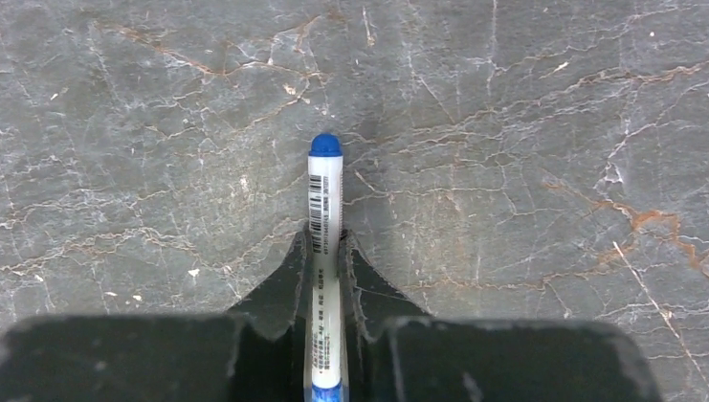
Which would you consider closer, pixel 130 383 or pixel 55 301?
pixel 130 383

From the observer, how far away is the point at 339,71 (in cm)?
14.1

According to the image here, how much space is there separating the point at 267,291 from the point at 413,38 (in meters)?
0.097

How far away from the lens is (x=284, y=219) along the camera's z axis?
0.501 feet

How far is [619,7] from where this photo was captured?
137mm

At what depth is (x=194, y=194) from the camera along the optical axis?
5.93 inches

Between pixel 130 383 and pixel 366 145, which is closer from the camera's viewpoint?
pixel 130 383

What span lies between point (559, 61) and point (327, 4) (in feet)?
0.263

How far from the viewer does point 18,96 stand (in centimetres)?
14.3

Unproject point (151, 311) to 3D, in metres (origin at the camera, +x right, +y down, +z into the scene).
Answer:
(-0.081, 0.044, 0.161)

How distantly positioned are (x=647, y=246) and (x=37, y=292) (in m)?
0.234

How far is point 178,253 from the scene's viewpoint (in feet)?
0.510

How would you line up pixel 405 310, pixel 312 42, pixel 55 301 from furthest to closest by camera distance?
pixel 55 301
pixel 312 42
pixel 405 310

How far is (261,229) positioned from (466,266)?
0.254ft

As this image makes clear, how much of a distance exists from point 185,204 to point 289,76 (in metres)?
0.061

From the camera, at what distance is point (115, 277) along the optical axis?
15.8 centimetres

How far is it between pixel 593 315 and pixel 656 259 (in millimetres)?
30

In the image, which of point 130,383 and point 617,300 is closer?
point 130,383

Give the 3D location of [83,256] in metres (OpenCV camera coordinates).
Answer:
(-0.106, 0.022, 0.156)

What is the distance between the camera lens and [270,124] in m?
0.145

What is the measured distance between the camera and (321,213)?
0.439 feet

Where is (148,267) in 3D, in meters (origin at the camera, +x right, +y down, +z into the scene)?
(-0.080, 0.026, 0.157)

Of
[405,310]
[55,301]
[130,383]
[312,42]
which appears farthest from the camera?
[55,301]
